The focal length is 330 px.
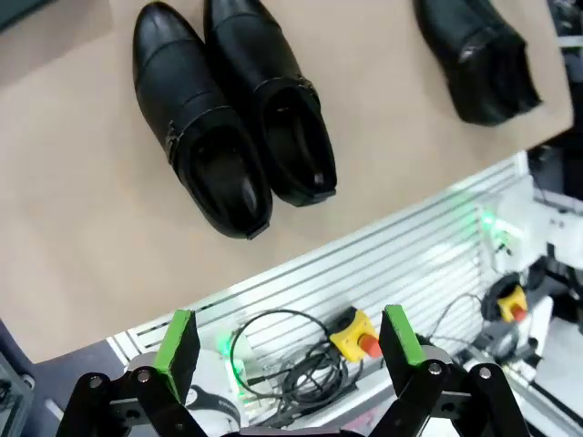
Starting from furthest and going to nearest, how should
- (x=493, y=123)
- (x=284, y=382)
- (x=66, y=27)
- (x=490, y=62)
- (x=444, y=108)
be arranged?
(x=284, y=382) > (x=444, y=108) > (x=493, y=123) > (x=490, y=62) > (x=66, y=27)

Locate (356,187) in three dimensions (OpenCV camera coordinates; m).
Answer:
(0.086, -0.048, 0.425)

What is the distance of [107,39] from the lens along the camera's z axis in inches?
11.34

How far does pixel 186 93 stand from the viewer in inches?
10.60

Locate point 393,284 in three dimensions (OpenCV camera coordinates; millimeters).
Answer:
(214, 127, 658)

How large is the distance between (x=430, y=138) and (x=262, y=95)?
0.29 meters

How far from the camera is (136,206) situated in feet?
1.13

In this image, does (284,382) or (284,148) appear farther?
(284,382)

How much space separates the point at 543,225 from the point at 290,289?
0.56 metres

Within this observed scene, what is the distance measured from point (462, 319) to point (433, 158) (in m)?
0.52

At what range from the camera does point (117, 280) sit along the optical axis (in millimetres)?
356

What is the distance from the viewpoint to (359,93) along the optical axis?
39.6cm

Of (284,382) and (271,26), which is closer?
(271,26)

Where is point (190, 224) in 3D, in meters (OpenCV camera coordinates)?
(-0.116, 0.001, 0.370)

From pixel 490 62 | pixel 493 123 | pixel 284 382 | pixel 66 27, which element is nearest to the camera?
pixel 66 27

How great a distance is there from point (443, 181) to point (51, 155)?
53.2 centimetres

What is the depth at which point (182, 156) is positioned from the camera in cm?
26.9

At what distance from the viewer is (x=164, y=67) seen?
0.901 feet

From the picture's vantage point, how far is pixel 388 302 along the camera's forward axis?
66.4cm

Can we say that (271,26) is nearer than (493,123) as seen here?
Yes

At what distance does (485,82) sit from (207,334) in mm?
597

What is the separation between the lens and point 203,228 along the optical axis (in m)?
0.38

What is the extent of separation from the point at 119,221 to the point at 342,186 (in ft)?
0.90
